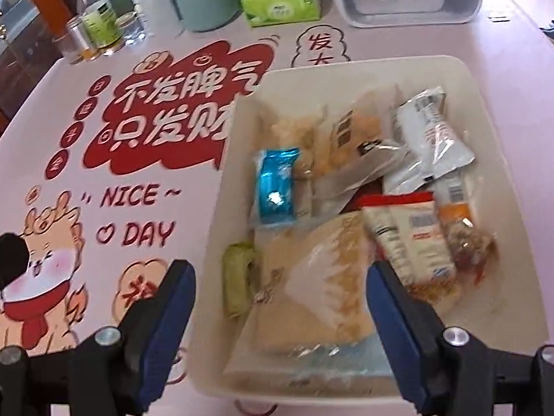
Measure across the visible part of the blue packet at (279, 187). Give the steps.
Real span ≈ 3.6 cm
Edge pixels: (256, 186), (293, 188)
Span in the image = √((293 − 256)² + (188 − 186)²) = 37 px
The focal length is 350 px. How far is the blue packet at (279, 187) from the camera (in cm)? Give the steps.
Distance = focal length × real span ÷ span in the image = 350 × 3.6 ÷ 37 = 34.1 cm
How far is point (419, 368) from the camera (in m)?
0.07
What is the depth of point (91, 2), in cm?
63.3
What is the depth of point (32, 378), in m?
0.06
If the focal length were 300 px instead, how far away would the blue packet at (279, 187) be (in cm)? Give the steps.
Distance = focal length × real span ÷ span in the image = 300 × 3.6 ÷ 37 = 29.2 cm
